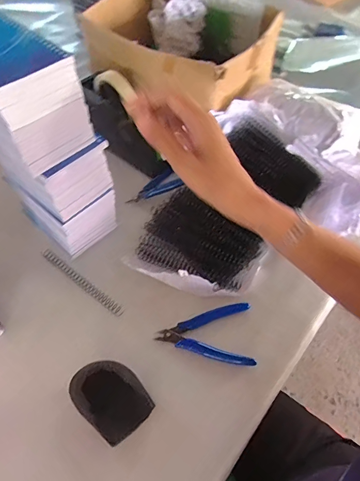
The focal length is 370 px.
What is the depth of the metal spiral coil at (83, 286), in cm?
50.2
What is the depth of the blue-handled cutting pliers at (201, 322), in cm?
46.3
